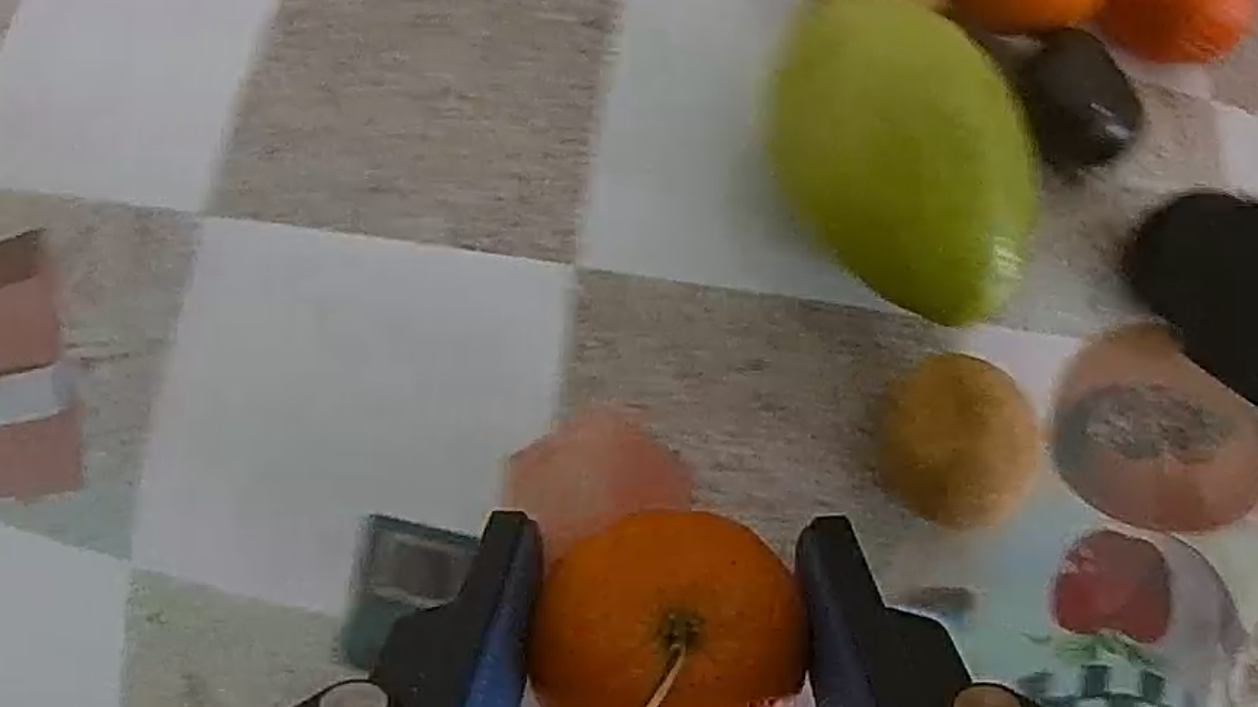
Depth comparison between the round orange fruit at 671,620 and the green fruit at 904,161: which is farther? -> The green fruit sits farther back.
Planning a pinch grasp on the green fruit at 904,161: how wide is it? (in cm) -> Somewhere near 4.9 cm.
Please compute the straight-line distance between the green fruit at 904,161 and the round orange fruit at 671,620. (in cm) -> Approximately 6.9 cm.
